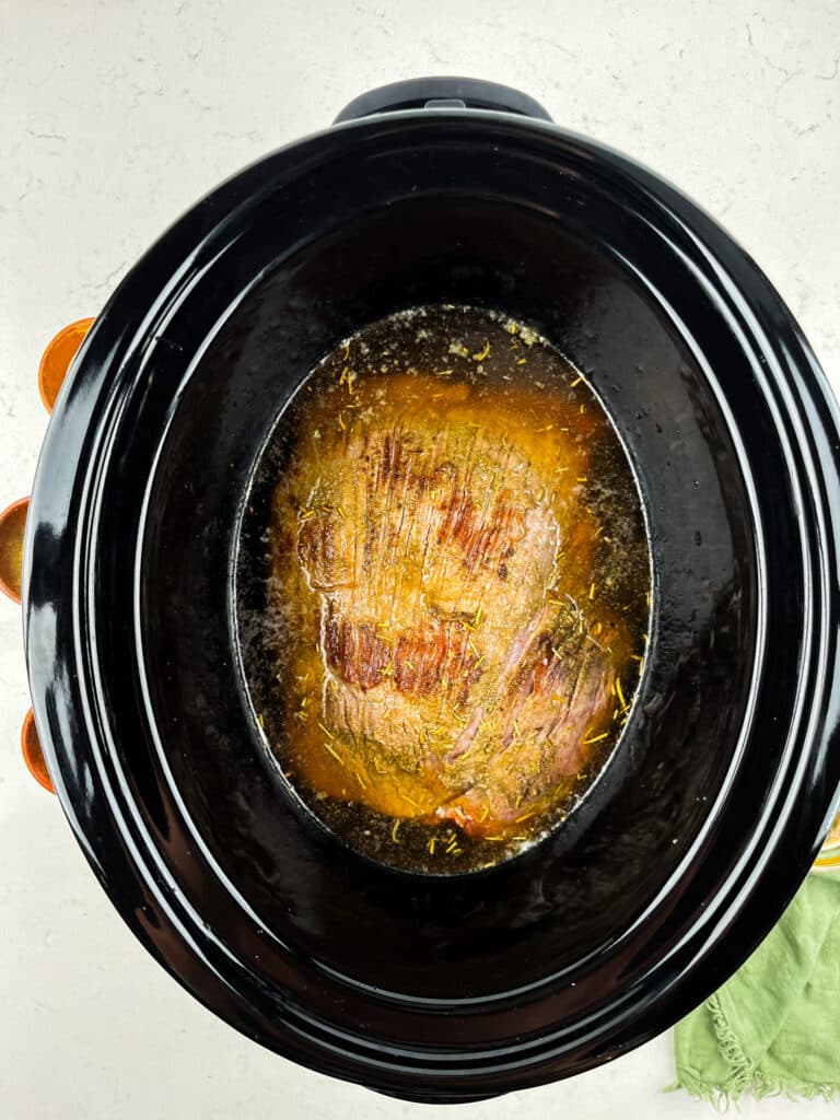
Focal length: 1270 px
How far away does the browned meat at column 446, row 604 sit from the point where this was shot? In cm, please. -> 58 cm, roughly.
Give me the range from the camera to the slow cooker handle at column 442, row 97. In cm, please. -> Its depth is about 54 cm.
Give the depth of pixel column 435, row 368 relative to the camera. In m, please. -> It's about 0.58 m away.
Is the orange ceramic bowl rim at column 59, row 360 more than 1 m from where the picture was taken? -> no
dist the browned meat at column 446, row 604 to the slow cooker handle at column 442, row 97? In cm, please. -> It comes to 22 cm.
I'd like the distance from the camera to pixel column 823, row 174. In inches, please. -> Roughly 25 in from the viewpoint.
